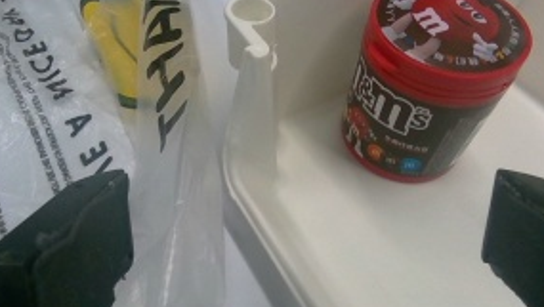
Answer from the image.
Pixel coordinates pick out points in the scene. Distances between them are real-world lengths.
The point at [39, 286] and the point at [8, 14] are 0.268 meters apart.
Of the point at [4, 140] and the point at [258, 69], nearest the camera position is the point at [258, 69].
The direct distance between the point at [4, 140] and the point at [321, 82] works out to 0.166 meters.
